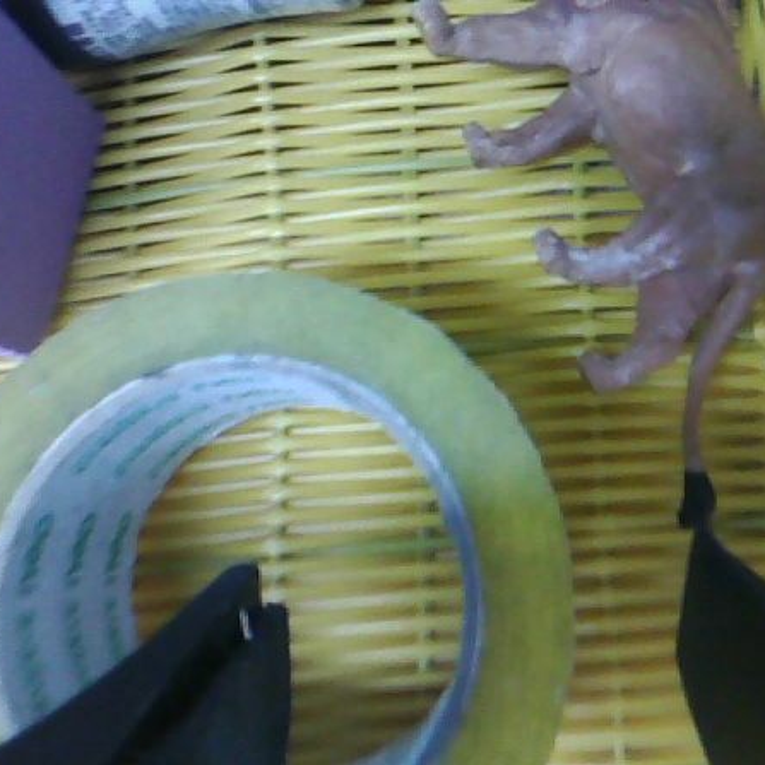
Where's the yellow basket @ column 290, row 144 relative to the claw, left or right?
From what I can see, left.
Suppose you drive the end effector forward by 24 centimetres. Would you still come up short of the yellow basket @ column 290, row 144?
no
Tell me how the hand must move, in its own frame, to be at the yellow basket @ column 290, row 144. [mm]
Move 44 millimetres to the left, 55 millimetres up and 110 millimetres forward.
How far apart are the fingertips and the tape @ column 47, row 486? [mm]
Looks like 79 millimetres.
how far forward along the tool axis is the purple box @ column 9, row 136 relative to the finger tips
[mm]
Estimated 77 millimetres.
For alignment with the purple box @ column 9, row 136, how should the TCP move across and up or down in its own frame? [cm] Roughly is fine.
In the gripper's frame, pointing the fingers straight at the purple box @ column 9, row 136 calls for a shift of 9 centimetres to the left and 6 centimetres up.
